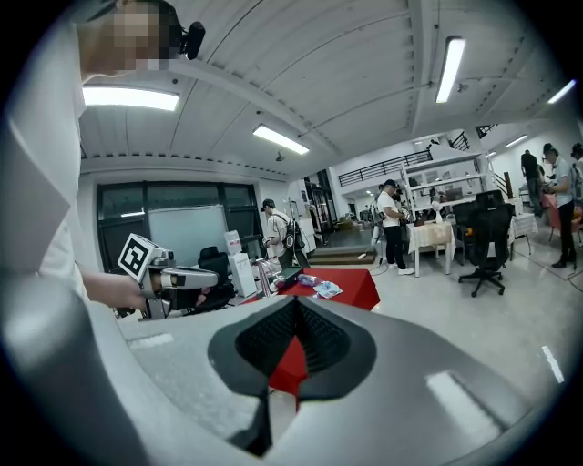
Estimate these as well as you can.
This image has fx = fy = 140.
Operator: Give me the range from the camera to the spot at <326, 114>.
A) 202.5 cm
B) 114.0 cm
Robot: A
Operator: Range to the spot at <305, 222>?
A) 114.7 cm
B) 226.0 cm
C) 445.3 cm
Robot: C
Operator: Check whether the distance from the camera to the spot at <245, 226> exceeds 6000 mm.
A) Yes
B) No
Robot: B
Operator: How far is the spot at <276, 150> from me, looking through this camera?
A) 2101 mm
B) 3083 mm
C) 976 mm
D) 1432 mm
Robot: B
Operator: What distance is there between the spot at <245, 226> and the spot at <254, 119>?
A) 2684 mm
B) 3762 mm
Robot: A
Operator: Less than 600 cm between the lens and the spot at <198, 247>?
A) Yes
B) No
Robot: A
